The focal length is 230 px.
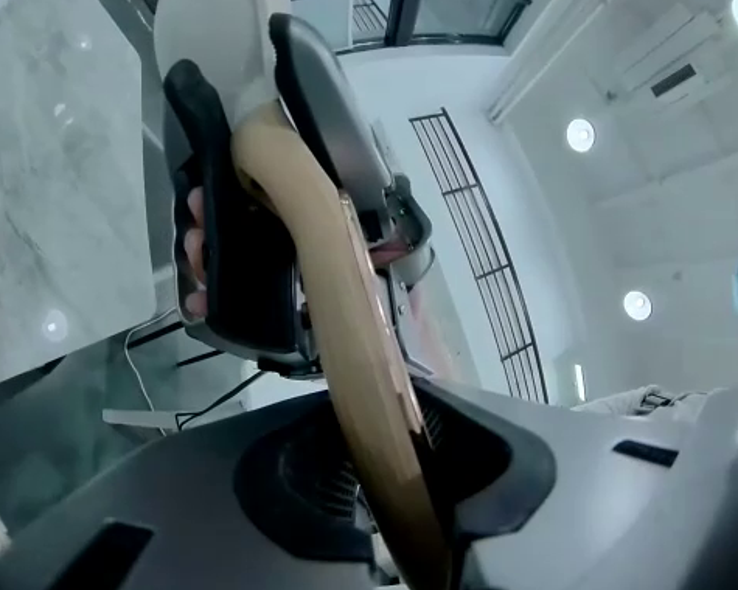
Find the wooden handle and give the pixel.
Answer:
[359, 392]

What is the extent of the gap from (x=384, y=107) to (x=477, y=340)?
4.007 m

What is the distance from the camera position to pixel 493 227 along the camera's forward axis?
136.77 inches

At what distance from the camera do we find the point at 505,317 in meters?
3.532

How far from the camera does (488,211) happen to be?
11.347ft

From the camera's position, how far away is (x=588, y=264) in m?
3.170

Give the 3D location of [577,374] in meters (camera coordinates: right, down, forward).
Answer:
(4.470, 1.875, 3.948)

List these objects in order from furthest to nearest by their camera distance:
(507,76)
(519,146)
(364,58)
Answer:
(519,146) → (507,76) → (364,58)

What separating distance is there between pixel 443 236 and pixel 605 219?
271.5cm

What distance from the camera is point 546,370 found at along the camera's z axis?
3724mm

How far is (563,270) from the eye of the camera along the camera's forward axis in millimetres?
3615

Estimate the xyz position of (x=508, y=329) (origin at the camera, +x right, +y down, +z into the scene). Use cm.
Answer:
(232.7, 62.8, 355.2)

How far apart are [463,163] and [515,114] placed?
5.183 feet

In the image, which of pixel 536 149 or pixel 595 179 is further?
pixel 536 149

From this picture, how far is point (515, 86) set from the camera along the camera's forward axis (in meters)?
2.609

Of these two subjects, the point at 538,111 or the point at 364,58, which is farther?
the point at 538,111

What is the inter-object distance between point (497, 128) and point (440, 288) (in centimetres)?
340.3

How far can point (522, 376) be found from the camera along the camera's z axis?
141.66 inches
